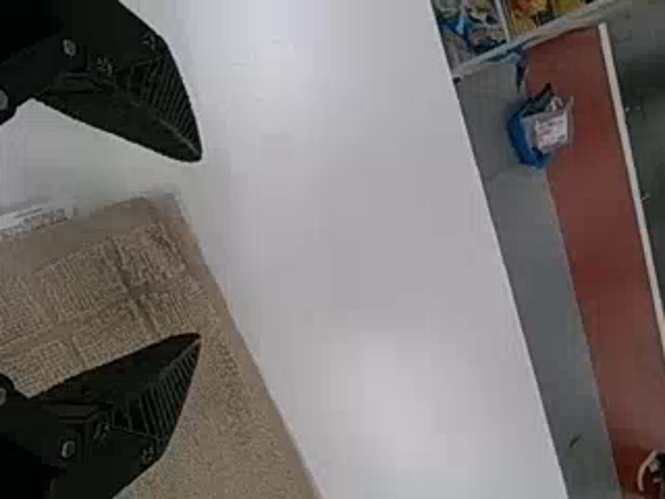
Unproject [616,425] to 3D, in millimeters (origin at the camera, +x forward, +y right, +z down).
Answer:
(2158, 1434, 891)

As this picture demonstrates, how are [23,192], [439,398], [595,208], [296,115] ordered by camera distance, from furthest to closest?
[595,208], [439,398], [296,115], [23,192]

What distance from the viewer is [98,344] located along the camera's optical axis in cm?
19.4

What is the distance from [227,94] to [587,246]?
7.321 ft

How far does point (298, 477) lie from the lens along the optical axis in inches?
9.41

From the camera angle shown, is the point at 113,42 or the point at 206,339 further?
the point at 206,339

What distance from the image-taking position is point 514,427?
34.9cm

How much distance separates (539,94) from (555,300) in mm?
869

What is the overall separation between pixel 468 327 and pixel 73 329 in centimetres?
24.6

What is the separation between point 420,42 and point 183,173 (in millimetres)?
193

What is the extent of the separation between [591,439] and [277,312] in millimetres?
2336

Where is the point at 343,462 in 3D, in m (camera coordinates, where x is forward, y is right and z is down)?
(0.261, 0.007, 0.124)

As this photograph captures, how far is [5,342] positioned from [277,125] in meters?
0.15

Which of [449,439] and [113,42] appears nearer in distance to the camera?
[113,42]

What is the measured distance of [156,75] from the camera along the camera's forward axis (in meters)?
0.16

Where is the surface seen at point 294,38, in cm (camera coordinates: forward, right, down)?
(25.4, -2.1, -11.9)

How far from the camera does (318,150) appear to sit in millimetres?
261

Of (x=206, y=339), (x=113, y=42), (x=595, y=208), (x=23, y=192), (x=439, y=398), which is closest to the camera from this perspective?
(x=113, y=42)

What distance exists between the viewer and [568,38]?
205.9 centimetres

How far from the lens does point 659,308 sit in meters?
2.54

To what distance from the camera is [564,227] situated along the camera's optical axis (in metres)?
1.95

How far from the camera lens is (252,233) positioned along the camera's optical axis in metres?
0.24

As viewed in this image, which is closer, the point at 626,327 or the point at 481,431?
the point at 481,431
